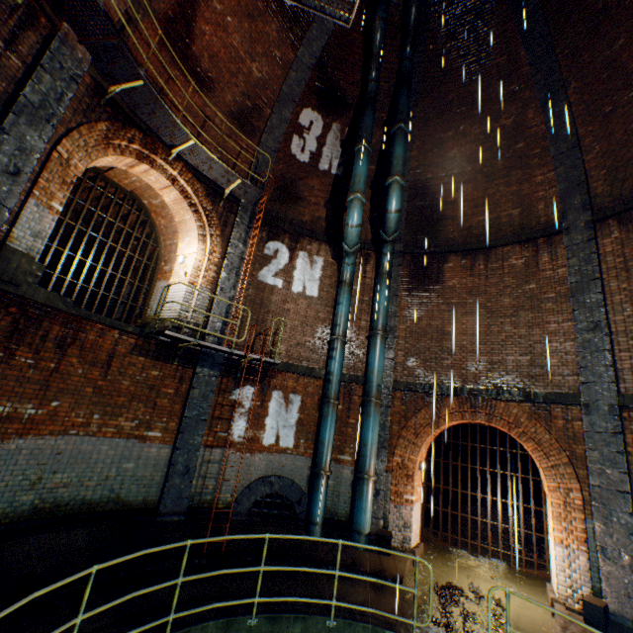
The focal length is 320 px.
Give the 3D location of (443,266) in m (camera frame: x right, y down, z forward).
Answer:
(4.51, -1.77, 11.23)

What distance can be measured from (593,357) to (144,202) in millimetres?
14014

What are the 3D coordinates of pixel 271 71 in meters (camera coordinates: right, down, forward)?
(-1.52, -8.25, 10.66)

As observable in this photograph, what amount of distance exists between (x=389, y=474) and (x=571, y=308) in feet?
22.5

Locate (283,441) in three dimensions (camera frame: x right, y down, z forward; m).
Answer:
(-1.01, 3.81, 9.65)

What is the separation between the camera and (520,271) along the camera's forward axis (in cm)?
988

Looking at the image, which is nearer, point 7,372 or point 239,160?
point 7,372

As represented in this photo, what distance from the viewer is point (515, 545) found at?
1231 centimetres

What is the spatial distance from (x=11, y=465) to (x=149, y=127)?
8.16 metres

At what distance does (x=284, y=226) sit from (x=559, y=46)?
981 centimetres

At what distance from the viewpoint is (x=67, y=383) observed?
668 cm

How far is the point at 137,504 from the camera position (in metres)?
7.58

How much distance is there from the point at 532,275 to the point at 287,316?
774cm

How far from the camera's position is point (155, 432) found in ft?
26.4

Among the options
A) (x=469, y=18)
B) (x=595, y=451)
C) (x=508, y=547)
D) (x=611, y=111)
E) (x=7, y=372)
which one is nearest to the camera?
(x=7, y=372)

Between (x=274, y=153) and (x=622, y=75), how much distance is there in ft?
33.3

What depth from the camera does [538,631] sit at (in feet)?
21.2

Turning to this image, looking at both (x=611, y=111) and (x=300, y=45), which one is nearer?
(x=611, y=111)

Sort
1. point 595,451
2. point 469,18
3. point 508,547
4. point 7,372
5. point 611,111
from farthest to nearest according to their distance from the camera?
1. point 508,547
2. point 469,18
3. point 611,111
4. point 595,451
5. point 7,372

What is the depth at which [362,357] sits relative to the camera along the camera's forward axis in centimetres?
1073

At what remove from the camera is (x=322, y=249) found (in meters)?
11.8

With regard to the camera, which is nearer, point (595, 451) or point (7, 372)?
point (7, 372)

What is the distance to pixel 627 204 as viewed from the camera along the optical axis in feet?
27.0
